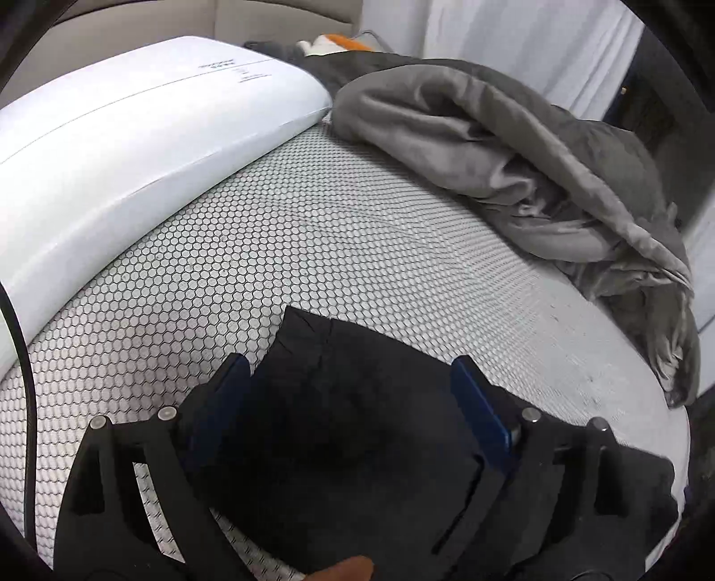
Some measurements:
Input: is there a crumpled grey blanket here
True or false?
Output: true
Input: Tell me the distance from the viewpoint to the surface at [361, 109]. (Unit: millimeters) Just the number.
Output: 399
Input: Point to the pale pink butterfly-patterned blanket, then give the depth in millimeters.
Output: pale pink butterfly-patterned blanket not visible
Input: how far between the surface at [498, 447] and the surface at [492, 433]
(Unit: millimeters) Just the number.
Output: 6
